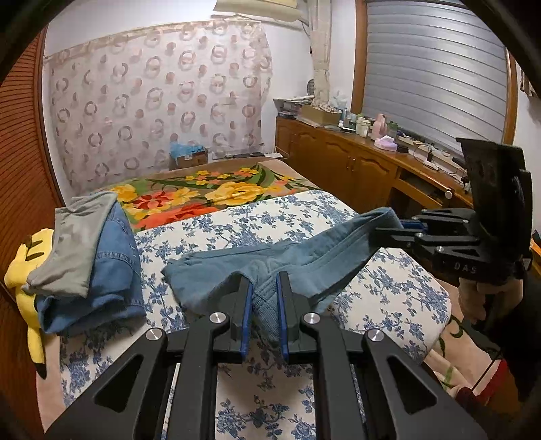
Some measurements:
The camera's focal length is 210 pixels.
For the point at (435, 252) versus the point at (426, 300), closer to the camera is the point at (435, 252).
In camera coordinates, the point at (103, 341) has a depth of 19.8 centimeters.
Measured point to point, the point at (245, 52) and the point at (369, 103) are 129.9 centimeters apart.
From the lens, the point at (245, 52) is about 152.3 centimeters away.
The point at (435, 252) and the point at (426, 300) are 26.0 centimeters apart.
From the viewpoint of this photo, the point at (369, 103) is 152.5 centimeters away.
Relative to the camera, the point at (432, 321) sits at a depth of 24.5 centimeters.
